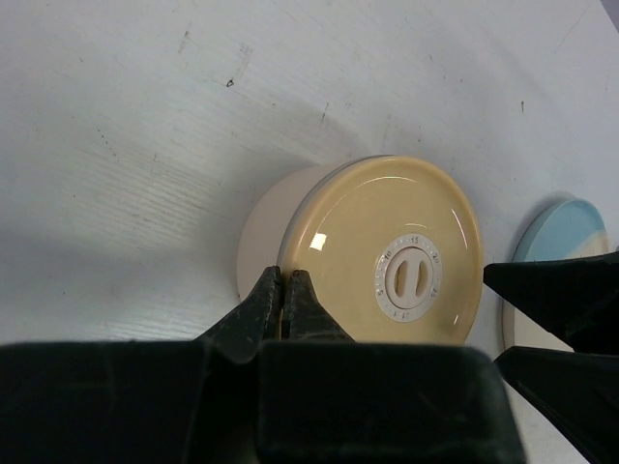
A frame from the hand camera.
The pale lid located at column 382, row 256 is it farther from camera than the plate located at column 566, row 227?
no
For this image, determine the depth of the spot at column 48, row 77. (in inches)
6.2 in from the camera.
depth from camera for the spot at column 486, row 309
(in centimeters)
The camera is 33.9 cm from the spot at column 486, row 309.
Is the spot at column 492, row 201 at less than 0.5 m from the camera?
yes
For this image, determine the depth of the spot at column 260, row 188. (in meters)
I'd estimate 0.212 m.
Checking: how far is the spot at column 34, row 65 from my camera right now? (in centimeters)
It's roughly 15.4 cm from the lens.
